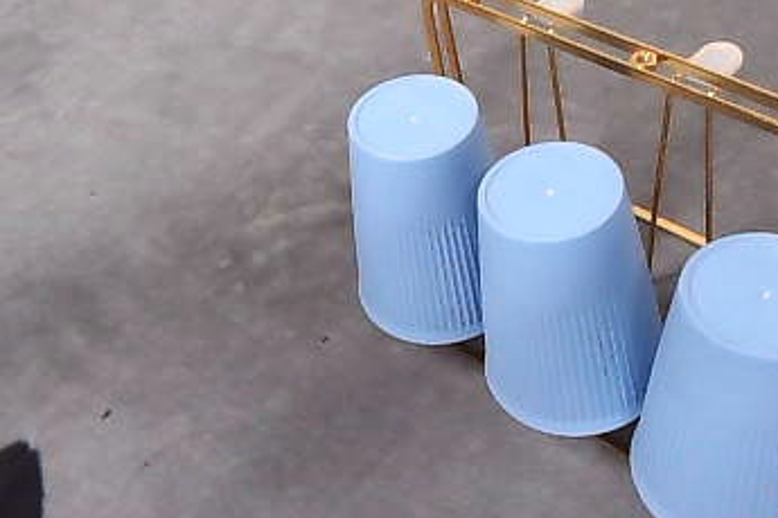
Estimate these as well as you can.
Robot, how far are your fingertips from the blue cup at [754, 350] (cm)? Format: JSON
Answer: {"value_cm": 22.9}
